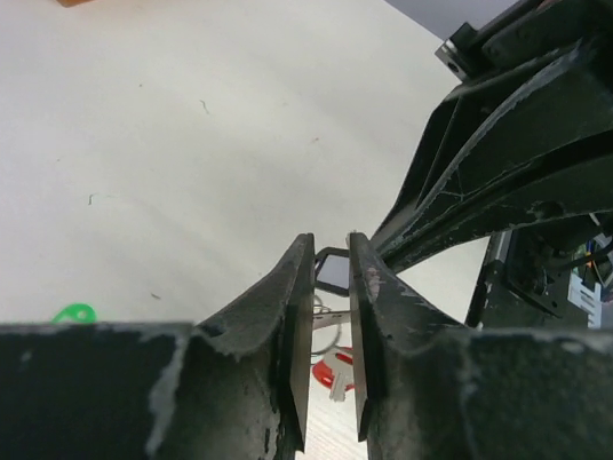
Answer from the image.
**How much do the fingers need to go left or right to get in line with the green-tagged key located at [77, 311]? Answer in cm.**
left by 16.3 centimetres

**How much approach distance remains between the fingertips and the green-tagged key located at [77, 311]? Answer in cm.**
3.8 centimetres

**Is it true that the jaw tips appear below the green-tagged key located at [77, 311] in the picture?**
no

